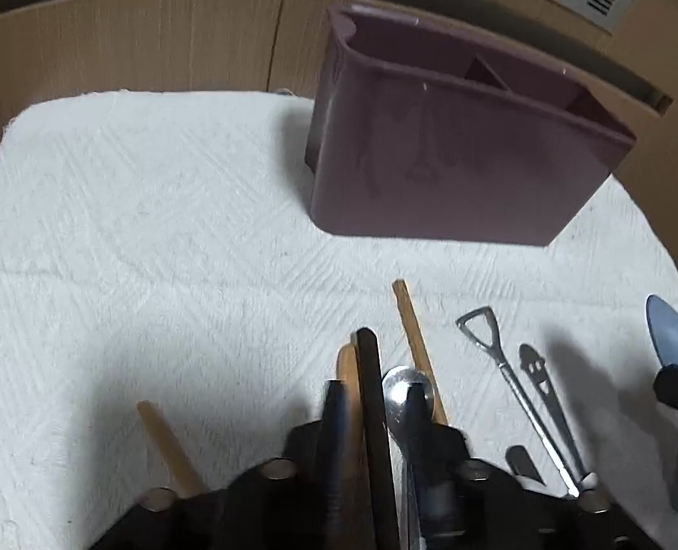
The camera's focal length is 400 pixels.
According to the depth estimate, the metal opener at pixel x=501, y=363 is 19 cm from the camera.
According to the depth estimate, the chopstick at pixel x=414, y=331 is 19 cm from the camera.
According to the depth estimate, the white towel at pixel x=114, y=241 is 19 cm from the camera.
